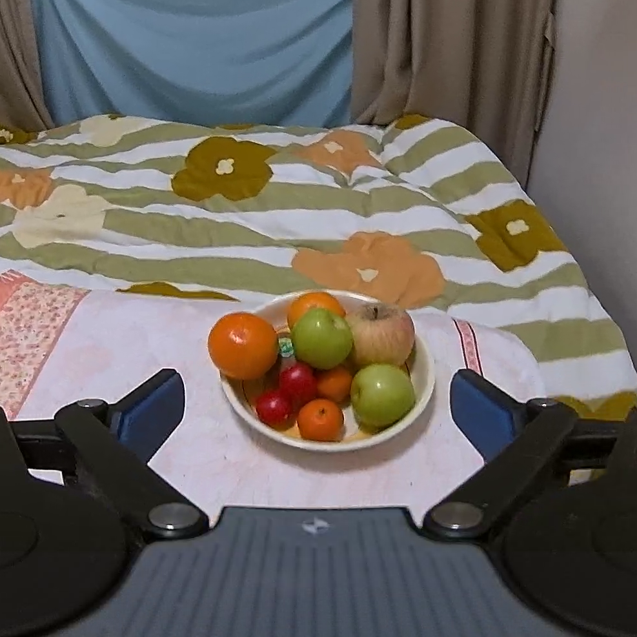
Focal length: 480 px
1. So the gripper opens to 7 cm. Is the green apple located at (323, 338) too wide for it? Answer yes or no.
No.
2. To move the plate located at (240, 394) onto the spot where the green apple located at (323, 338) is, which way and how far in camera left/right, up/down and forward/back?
Right: 7.4 cm / up: 5.4 cm / back: 1.4 cm.
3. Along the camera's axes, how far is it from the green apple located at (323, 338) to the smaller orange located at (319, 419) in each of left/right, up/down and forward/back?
Left: 0.3 cm / down: 6.6 cm / back: 1.9 cm.
